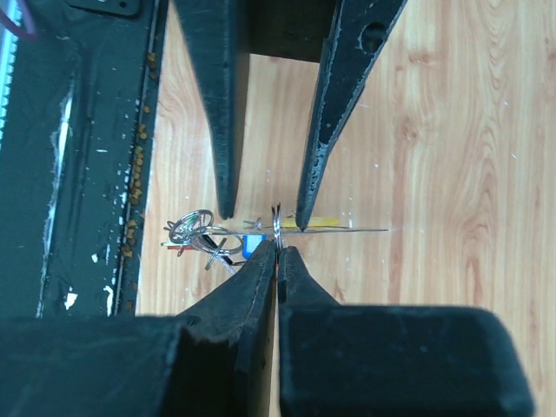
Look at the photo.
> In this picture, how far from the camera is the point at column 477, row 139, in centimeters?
42.5
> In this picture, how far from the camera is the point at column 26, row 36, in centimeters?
36.6
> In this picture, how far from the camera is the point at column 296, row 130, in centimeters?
39.8
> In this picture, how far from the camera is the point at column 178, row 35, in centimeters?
39.0
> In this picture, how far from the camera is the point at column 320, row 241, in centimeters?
39.4
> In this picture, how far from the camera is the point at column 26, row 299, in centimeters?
35.3
